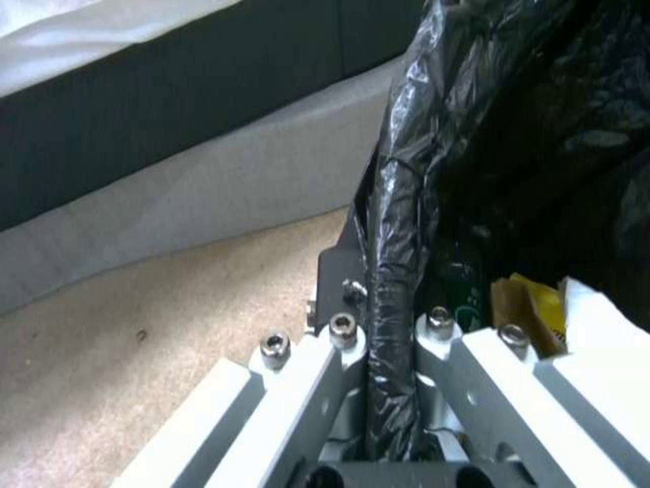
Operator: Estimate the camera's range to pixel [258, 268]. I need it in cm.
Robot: 57.0 cm from the camera.
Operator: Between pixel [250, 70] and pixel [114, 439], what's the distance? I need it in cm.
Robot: About 41.2 cm, straight-line.
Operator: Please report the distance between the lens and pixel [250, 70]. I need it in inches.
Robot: That's 17.7 in.
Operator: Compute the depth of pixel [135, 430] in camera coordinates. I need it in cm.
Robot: I'd estimate 43.7 cm.
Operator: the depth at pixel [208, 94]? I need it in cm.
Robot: Somewhere near 44.0 cm.
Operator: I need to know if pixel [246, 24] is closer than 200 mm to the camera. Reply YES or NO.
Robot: NO.
